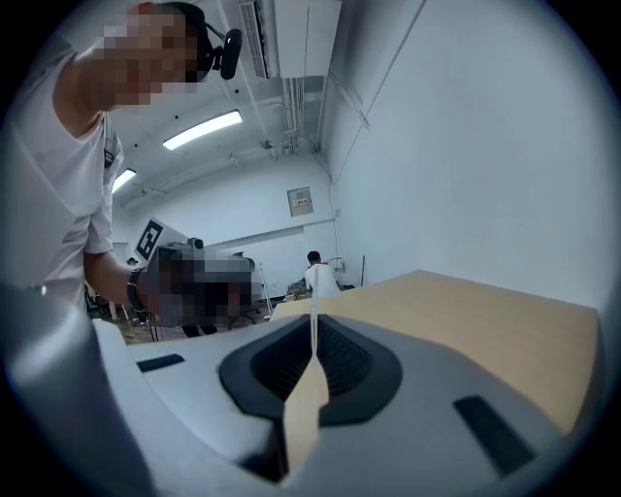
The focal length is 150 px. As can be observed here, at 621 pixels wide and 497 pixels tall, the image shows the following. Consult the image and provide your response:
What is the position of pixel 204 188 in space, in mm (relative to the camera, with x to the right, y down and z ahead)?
(-2441, -1273, 2695)

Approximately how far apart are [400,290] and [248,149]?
10.239 feet

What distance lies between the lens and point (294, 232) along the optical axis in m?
2.90

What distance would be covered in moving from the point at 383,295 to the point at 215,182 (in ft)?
11.83

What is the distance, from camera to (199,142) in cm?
193.1

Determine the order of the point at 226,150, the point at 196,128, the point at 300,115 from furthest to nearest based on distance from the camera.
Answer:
the point at 226,150 > the point at 300,115 > the point at 196,128

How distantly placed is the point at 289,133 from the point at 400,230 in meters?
2.39

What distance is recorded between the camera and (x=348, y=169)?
5.791 ft

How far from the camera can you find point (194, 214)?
8.907 feet

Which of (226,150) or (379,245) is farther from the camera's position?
(226,150)

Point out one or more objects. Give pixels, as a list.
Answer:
- card (313, 340)

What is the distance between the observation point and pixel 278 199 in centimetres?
278.8

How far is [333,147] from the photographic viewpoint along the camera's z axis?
2.10 meters

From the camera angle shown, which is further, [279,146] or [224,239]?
[224,239]

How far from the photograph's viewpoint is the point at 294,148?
2.56 metres

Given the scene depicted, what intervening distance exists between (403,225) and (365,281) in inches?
47.29

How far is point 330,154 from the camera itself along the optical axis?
2.36 m

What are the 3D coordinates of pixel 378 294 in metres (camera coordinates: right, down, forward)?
(0.333, 0.250, 0.701)
